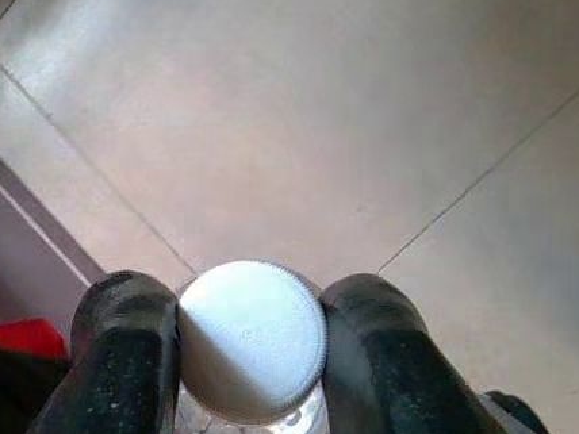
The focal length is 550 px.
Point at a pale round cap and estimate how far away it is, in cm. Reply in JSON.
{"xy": [252, 321], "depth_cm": 8.9}
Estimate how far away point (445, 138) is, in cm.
61.2
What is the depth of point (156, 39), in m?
0.678
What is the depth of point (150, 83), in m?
0.681
